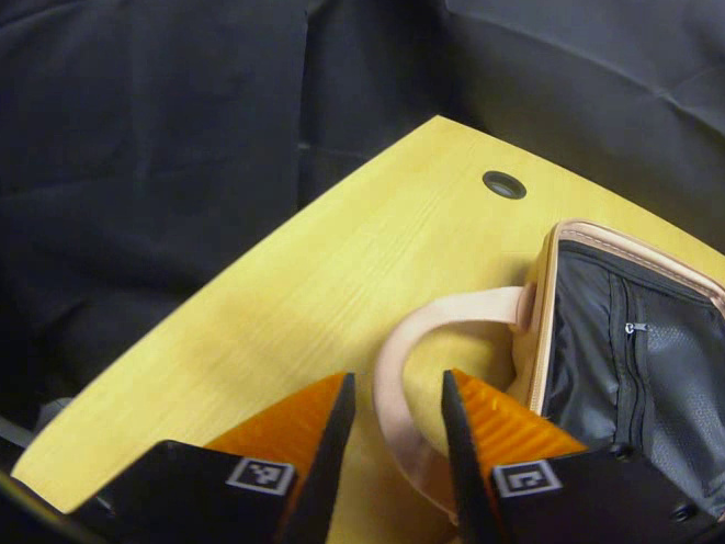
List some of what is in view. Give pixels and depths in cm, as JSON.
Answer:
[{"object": "yellow wooden table", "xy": [282, 325], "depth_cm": 18.8}, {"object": "curved beige plastic handle", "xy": [391, 380], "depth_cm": 14.9}]

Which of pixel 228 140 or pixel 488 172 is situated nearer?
pixel 488 172

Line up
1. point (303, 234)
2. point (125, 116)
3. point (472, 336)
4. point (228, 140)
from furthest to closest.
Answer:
point (228, 140)
point (125, 116)
point (303, 234)
point (472, 336)

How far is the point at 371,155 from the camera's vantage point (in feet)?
1.863

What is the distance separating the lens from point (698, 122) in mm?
248

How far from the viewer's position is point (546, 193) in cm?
34.9

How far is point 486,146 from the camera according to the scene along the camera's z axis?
0.408 metres

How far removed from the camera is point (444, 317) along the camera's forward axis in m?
0.171

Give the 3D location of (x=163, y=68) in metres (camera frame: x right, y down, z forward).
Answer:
(-0.289, -0.298, 0.348)

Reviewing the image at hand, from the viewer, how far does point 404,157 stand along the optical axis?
34.6 cm

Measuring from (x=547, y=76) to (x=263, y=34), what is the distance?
401 mm

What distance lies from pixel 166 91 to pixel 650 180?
0.698 metres

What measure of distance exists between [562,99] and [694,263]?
315 millimetres

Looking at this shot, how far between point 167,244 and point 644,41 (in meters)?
0.819

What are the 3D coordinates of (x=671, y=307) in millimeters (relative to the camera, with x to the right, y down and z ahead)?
(213, 37, 175)

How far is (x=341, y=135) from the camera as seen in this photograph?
54.7cm

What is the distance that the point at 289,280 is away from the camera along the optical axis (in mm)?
209

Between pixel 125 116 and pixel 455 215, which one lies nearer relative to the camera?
pixel 455 215
